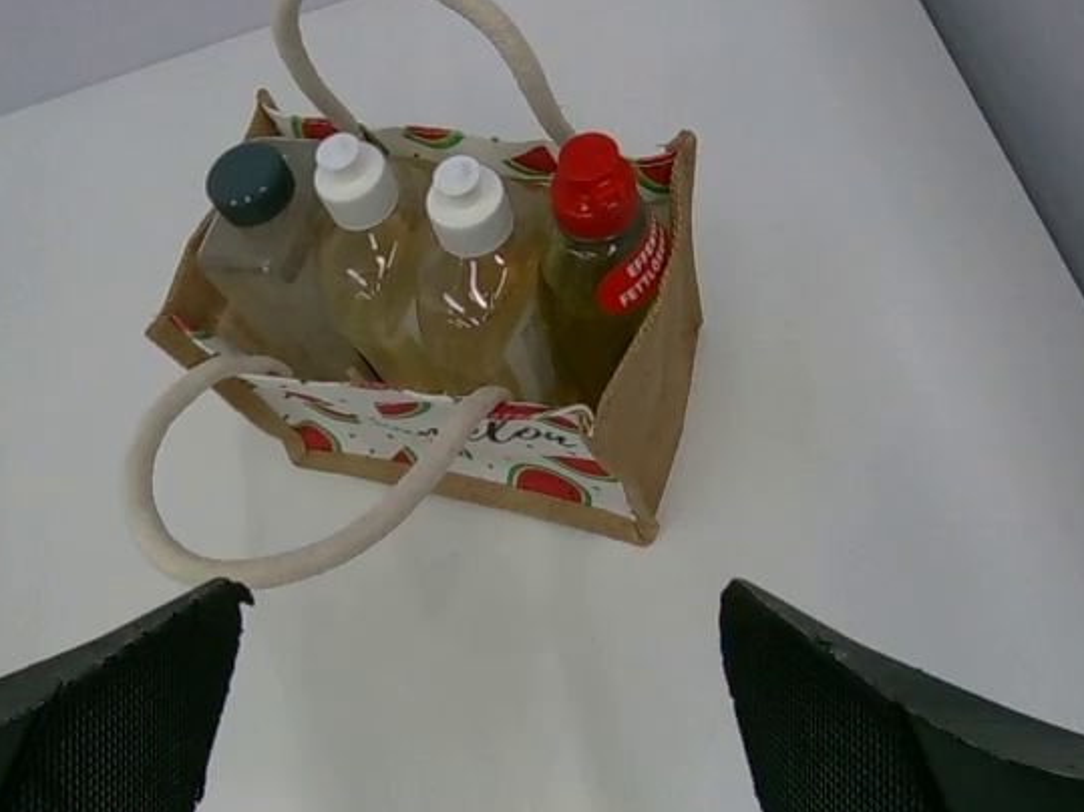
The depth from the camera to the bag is 13.6 inches.
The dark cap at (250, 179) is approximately 1.4 inches in width.
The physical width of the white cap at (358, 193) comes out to 1.2 inches.
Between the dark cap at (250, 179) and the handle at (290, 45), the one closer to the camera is the handle.
